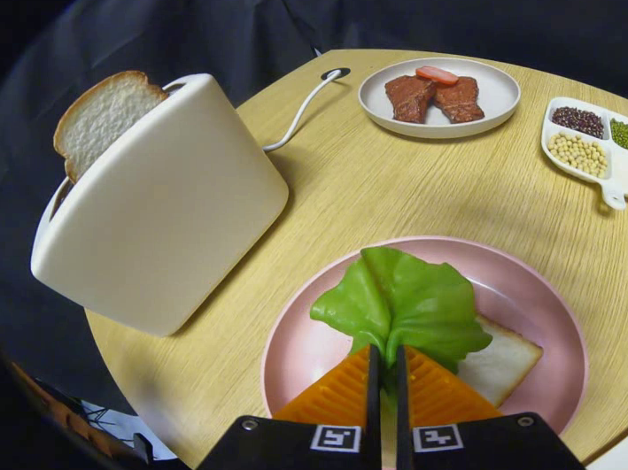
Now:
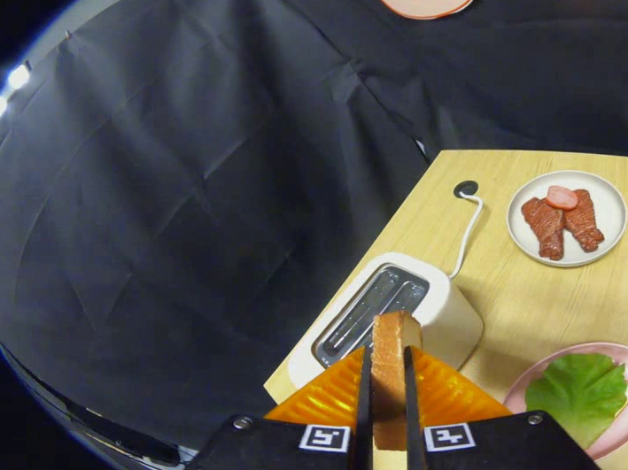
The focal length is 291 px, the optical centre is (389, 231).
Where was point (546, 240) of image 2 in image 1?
[403, 106]
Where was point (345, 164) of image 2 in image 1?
[232, 65]
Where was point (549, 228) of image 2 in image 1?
[410, 96]
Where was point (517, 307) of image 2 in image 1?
[345, 181]
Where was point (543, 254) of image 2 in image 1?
[395, 118]
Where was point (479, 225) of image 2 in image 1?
[333, 99]
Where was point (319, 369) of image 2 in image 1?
[66, 215]
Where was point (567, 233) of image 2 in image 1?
[435, 107]
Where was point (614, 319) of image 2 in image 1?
[490, 209]
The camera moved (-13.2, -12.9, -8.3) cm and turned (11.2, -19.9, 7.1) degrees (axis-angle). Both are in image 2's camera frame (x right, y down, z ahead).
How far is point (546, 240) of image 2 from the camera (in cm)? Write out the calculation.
Match in image 1: (403, 106)
Lens distortion: too large to triangulate
Depth by eye: about 40.7 cm
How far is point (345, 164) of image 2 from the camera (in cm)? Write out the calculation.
Match in image 1: (232, 65)
Lens distortion: too large to triangulate
Depth by eye: about 102.2 cm
